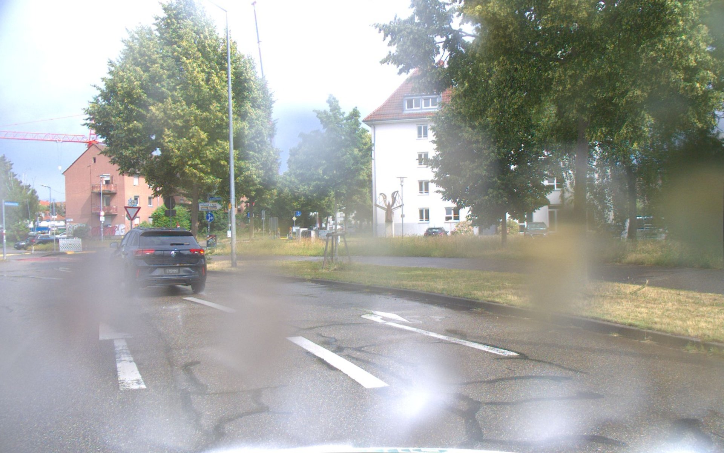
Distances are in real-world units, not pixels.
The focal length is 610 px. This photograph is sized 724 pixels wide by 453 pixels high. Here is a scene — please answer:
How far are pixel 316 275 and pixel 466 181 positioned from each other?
368 inches

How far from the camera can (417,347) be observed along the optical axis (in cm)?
778

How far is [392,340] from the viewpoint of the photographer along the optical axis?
8245 millimetres

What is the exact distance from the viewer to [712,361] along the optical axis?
23.2 feet

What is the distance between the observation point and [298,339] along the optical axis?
8.39m

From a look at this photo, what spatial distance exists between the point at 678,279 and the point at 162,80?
20.2m

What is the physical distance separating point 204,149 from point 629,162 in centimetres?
1763

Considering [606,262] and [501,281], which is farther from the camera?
[606,262]

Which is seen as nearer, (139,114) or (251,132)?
(139,114)

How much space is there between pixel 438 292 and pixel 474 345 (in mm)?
5558

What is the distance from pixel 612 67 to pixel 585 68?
1.64 feet

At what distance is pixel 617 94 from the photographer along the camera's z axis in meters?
10.6

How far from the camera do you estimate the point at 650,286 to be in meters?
13.3

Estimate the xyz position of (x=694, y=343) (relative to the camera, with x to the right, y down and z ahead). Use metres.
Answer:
(4.10, 1.44, 7.64)

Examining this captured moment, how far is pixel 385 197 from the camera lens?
59965mm

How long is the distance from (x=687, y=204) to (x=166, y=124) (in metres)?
23.0

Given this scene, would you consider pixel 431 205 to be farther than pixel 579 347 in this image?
Yes

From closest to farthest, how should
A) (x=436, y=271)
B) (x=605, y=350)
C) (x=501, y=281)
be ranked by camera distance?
(x=605, y=350)
(x=501, y=281)
(x=436, y=271)

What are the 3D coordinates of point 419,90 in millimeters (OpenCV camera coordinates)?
(1225, -2997, 14531)

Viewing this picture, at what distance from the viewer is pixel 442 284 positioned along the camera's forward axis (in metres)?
14.9

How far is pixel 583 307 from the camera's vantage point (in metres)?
10.1

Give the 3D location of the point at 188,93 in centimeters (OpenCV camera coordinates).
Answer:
(-753, -517, 2556)

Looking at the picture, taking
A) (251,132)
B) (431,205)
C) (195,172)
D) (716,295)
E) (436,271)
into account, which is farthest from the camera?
(431,205)
